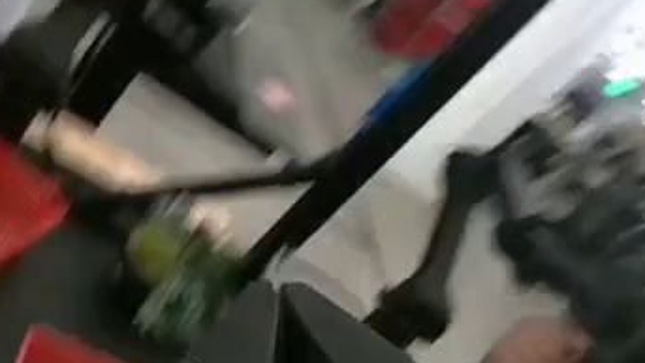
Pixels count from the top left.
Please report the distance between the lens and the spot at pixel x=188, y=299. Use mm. Roughly 653 millimetres from the viewpoint.
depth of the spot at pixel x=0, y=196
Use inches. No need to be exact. 23 inches, roughly.
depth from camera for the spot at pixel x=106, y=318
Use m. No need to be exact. Estimated at 0.61 metres.
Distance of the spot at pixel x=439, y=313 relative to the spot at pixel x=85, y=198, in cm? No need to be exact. That's roughly 50 centimetres.
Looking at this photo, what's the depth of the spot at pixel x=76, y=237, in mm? The depth is 658 millimetres.
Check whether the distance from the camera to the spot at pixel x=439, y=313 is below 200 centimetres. yes
